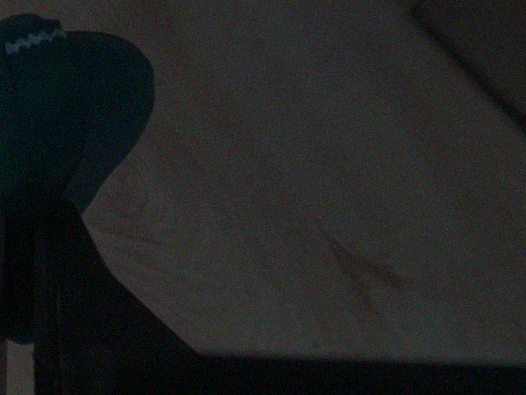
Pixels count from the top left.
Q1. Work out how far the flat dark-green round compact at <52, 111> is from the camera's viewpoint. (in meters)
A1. 0.119 meters.

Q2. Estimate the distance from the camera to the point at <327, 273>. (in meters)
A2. 0.227 meters.

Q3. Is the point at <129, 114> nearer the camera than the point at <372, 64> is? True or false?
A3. True.

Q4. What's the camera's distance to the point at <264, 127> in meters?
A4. 0.208 meters.

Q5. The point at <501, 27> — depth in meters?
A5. 0.205 meters.

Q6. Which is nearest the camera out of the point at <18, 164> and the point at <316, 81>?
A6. The point at <18, 164>.

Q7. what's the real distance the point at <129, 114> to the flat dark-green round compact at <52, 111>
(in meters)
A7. 0.018 meters.

